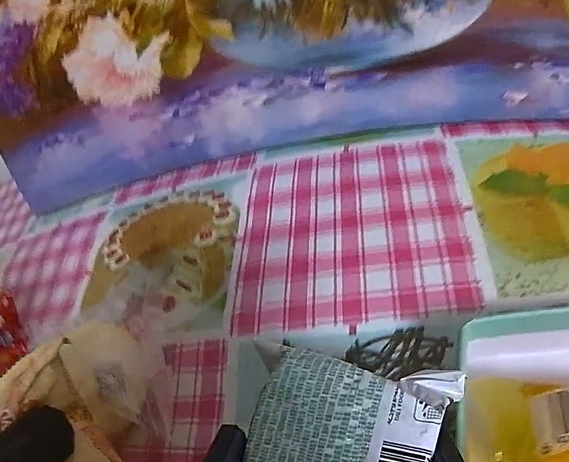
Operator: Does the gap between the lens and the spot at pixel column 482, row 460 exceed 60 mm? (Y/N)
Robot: Y
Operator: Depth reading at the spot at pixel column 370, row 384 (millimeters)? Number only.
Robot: 107
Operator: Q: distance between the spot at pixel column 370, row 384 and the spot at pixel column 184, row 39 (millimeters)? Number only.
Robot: 243
